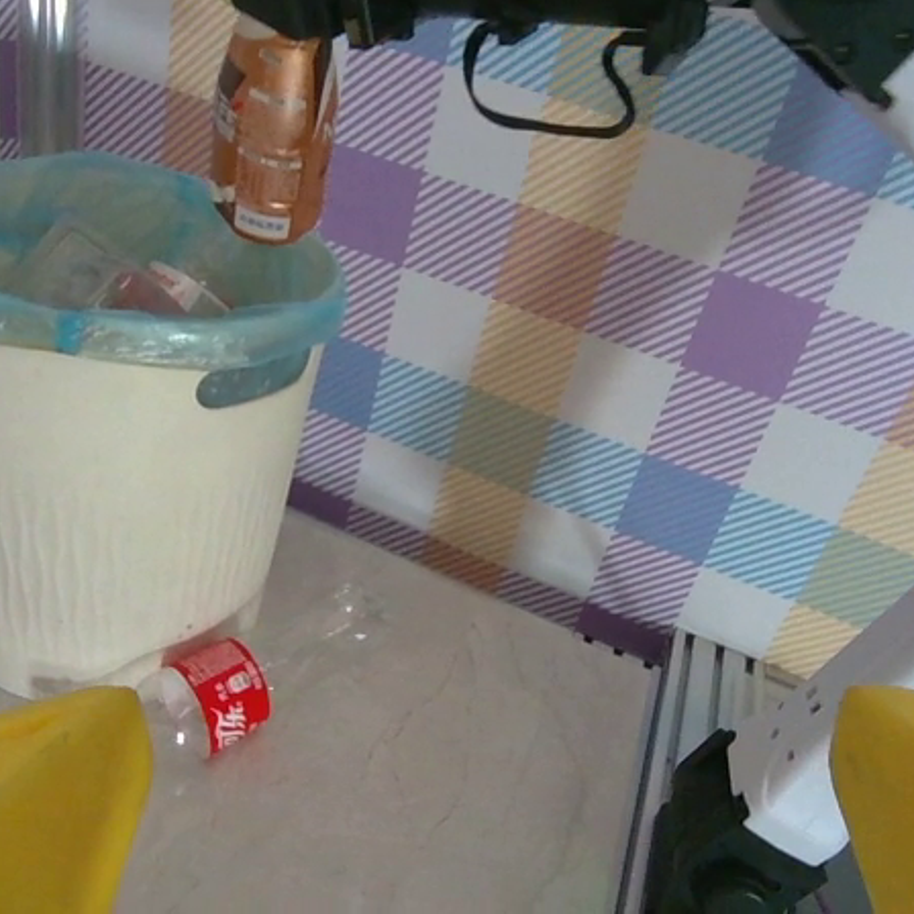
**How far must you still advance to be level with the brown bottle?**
Around 30.5 centimeters to go.

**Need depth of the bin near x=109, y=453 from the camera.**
Somewhere near 42.9 centimeters.

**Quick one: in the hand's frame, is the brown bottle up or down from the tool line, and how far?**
Just 4.9 centimeters up.

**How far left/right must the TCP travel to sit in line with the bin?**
20.2 centimeters to the left.

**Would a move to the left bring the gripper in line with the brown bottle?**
Yep

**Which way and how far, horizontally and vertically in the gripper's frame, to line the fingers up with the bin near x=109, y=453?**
The gripper should go 20.2 centimeters to the left and 12.9 centimeters down.

